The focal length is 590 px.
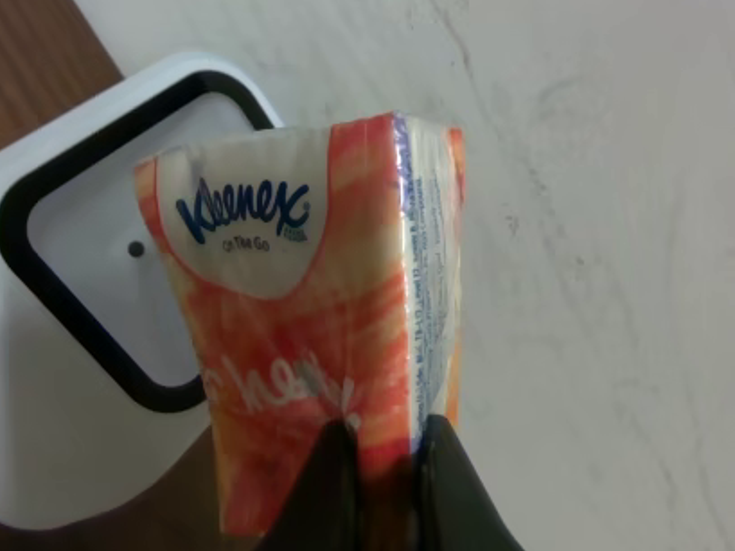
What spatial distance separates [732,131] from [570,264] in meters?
0.073

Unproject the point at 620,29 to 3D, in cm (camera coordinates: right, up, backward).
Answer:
(8.2, 8.0, -18.5)

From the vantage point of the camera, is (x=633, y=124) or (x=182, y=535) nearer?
(x=633, y=124)

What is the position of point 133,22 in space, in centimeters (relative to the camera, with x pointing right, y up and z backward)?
(-9.9, 10.8, -24.5)

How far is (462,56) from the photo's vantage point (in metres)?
0.206

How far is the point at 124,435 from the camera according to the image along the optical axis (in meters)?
0.151

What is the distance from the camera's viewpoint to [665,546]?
293mm

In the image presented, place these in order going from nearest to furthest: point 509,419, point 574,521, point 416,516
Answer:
1. point 416,516
2. point 509,419
3. point 574,521

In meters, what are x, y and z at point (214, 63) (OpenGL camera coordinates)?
(-0.045, 0.062, -0.169)

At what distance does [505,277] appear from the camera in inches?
9.69

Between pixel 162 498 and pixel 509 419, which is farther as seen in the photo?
pixel 509 419

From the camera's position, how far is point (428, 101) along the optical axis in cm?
21.9

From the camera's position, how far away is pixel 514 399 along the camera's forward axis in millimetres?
278

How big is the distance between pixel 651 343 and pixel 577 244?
0.177ft

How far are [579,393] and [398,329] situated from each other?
21.1 centimetres

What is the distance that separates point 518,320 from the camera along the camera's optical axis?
25.5 cm

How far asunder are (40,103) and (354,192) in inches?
7.85

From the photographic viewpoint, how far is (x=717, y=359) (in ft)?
0.760

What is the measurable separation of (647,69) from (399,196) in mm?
154

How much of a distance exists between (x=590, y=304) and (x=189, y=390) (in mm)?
162

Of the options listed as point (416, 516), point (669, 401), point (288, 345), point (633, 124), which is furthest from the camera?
point (669, 401)

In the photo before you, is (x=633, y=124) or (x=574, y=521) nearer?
(x=633, y=124)

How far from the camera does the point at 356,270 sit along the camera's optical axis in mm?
80
